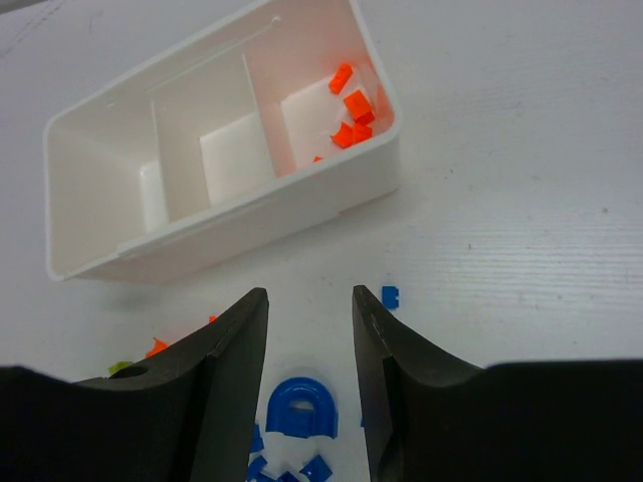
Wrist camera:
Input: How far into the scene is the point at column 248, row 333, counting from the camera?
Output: 10.9 cm.
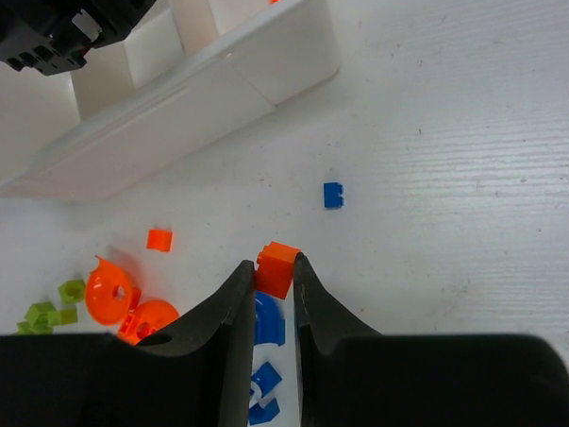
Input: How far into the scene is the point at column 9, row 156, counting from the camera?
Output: 27.7 cm.
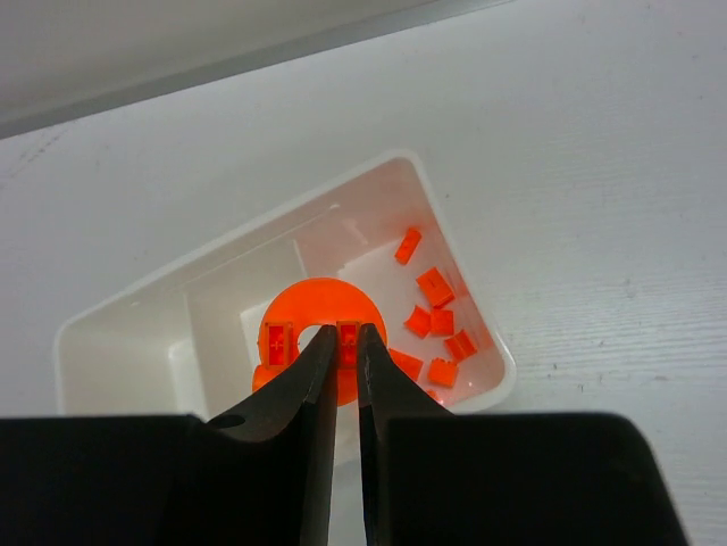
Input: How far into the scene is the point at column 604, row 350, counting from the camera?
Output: 27.1 cm.
